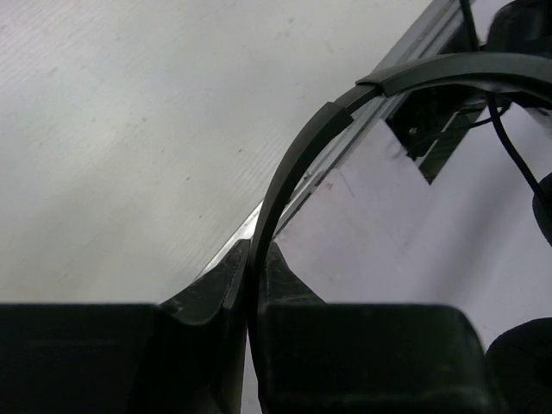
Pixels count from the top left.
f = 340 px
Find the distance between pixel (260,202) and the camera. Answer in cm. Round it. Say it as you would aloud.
Thirty-five centimetres
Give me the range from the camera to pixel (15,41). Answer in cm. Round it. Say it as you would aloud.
Twenty-six centimetres
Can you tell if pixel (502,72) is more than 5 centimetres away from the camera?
Yes
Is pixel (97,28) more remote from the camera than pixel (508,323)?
No
